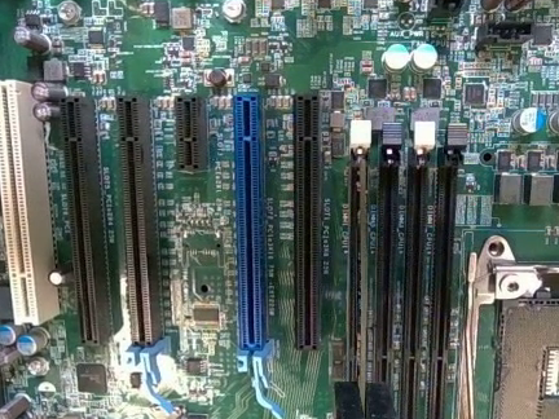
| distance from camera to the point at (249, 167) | 7.0 in. |
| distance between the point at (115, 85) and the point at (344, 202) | 3.6 in. |
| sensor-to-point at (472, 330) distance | 7.1 in. |
